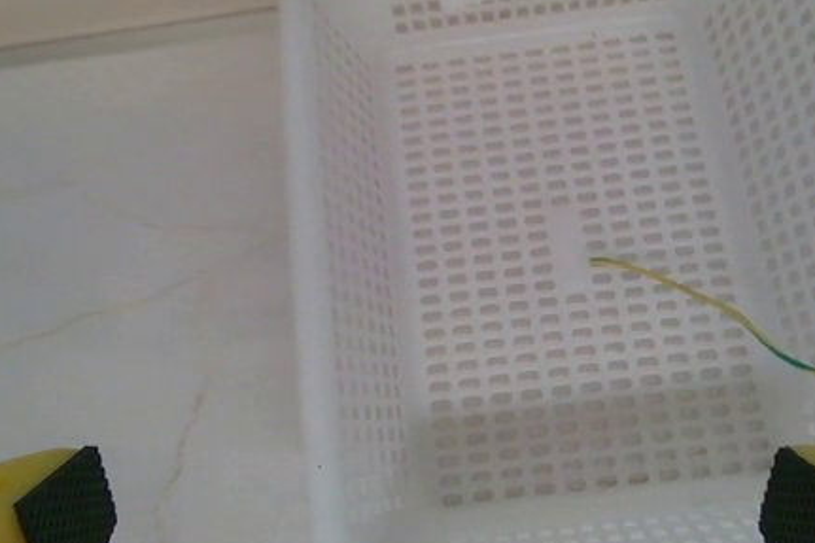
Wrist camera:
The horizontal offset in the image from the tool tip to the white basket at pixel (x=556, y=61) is 77 mm right.
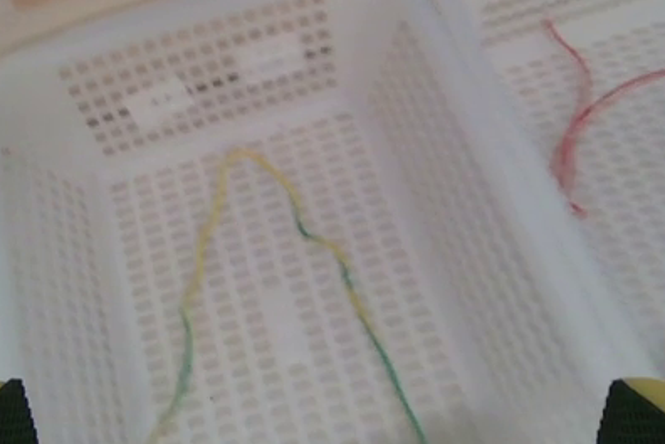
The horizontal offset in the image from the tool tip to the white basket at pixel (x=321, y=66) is 9 mm right.
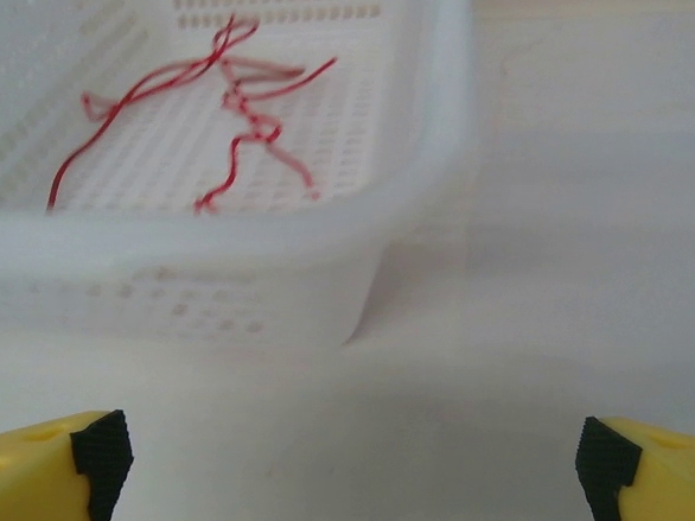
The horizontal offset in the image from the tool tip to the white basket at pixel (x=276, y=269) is 15 mm left.
